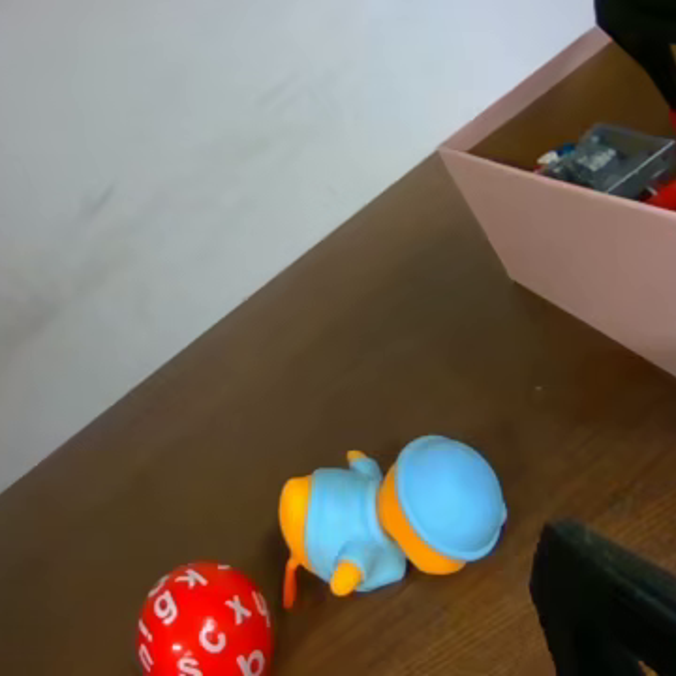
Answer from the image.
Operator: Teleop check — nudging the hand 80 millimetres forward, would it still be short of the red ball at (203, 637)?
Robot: yep
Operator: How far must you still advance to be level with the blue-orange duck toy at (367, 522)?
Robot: about 14.1 centimetres
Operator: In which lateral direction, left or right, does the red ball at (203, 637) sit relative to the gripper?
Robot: left
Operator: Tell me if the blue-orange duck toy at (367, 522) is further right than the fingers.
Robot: yep
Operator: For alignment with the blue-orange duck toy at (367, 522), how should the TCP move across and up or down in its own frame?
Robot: right 5.4 centimetres, down 12.4 centimetres
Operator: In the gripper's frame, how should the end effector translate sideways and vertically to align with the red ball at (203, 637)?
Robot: left 1.9 centimetres, down 15.8 centimetres
